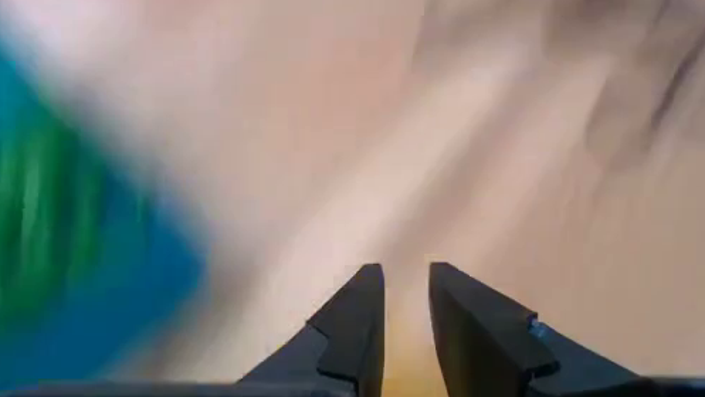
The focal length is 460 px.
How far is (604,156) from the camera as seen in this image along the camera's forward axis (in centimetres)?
23.8

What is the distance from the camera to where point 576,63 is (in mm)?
260

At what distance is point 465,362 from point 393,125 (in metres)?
0.195

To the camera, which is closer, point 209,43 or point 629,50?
point 629,50

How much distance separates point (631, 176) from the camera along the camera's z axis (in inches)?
9.16

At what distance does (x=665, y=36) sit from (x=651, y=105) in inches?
1.92

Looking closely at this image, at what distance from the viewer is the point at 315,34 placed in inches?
11.21

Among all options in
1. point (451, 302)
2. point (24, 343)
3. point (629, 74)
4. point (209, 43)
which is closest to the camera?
point (451, 302)

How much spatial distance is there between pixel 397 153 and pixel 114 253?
0.525ft

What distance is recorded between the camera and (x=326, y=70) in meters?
0.275

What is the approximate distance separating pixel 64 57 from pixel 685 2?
384 millimetres

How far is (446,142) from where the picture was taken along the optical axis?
0.250 metres

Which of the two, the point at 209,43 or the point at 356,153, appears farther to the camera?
the point at 209,43

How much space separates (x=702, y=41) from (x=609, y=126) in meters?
0.080

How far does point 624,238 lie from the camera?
0.728 feet

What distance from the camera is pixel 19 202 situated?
0.261 meters

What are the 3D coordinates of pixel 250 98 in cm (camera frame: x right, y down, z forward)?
(-6.0, -5.9, 27.3)

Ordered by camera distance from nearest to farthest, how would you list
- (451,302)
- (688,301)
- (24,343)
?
1. (451,302)
2. (688,301)
3. (24,343)

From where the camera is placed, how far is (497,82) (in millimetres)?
260

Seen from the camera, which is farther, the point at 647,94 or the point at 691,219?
the point at 647,94

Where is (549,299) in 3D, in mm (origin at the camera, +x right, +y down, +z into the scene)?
(94, 48, 215)

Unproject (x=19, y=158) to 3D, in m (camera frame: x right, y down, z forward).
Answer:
(-0.192, -0.023, 0.266)

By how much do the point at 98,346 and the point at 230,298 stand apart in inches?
2.70
